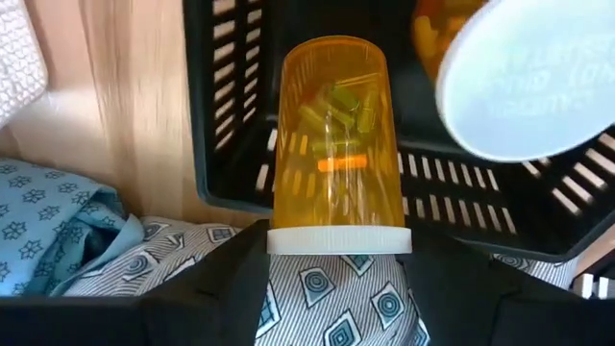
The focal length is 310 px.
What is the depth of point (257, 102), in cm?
14.0
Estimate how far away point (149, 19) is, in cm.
13.3
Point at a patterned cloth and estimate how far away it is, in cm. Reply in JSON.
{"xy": [64, 230], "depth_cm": 16.1}
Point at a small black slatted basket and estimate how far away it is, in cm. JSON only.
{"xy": [528, 210], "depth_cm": 13.6}
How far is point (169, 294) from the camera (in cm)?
5.6
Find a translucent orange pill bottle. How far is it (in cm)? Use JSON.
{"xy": [338, 211], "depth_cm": 8.2}
